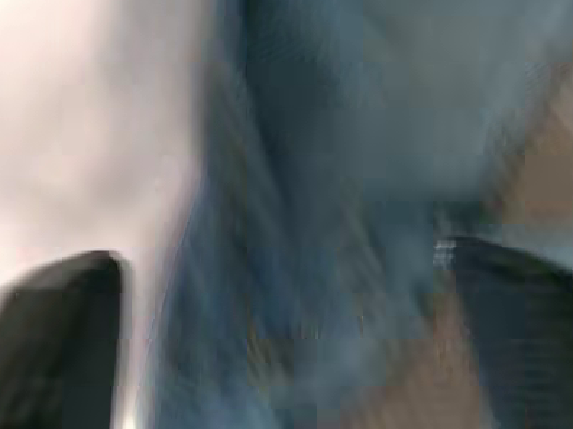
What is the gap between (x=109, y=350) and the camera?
0.257ft

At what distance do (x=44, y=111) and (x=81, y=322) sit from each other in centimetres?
5.4

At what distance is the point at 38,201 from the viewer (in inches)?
4.41

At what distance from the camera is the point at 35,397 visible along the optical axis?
0.059m

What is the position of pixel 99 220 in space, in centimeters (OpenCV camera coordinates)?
(-4.0, 0.1, 12.0)

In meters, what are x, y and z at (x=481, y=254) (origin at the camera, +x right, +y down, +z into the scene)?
(0.033, 0.007, 0.098)

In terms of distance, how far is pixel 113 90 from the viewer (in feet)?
0.370

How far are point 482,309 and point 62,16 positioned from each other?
0.291 ft

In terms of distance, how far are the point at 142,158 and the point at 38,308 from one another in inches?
2.22

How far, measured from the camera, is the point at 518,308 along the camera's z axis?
7.9 centimetres

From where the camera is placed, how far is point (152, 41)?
0.373 ft

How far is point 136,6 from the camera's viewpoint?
0.361 ft

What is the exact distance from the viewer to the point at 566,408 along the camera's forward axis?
0.068m

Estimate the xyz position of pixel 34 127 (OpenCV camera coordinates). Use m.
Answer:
(-0.049, -0.017, 0.107)

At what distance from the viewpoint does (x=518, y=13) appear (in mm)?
179
